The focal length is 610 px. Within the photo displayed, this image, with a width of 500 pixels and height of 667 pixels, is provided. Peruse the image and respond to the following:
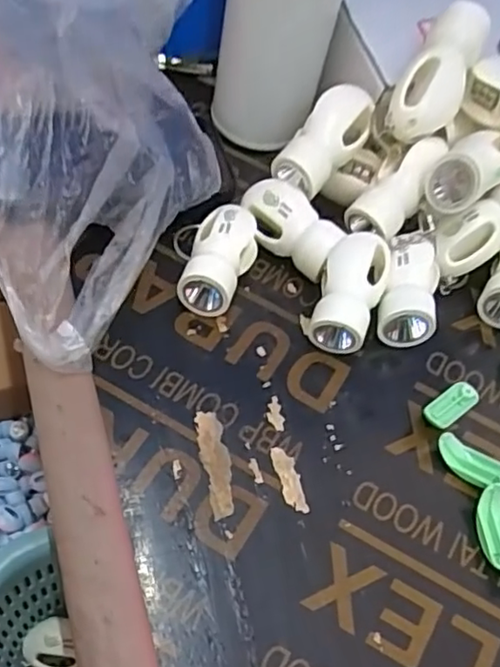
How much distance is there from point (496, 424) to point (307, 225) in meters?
0.15

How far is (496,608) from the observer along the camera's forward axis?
0.28m

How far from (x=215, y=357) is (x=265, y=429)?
0.168 ft

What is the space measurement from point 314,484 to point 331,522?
0.86 inches

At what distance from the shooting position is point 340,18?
0.43 m

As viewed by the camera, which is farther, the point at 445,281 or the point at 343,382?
the point at 445,281

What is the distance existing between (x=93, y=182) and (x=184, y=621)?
0.750 ft

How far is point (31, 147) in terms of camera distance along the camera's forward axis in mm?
337

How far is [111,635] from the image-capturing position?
0.745ft

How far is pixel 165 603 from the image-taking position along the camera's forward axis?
0.25 metres

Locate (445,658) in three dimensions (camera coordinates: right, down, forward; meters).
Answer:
(0.090, 0.148, 0.258)

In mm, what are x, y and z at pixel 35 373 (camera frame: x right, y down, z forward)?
(-111, 22, 308)

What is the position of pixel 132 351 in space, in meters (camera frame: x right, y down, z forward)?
(-0.065, 0.012, 0.335)

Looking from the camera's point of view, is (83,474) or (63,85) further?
(63,85)

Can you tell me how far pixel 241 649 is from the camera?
0.802 feet

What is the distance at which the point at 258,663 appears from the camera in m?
0.24

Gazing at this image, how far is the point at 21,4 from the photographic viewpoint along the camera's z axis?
0.638 feet

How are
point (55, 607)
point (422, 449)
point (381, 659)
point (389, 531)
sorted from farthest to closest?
point (55, 607)
point (422, 449)
point (389, 531)
point (381, 659)

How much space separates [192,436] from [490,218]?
212 millimetres

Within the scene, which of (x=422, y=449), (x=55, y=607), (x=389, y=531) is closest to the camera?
(x=389, y=531)

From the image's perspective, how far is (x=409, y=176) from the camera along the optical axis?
391mm

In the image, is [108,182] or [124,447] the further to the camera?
[108,182]

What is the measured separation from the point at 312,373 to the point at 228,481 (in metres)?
0.08
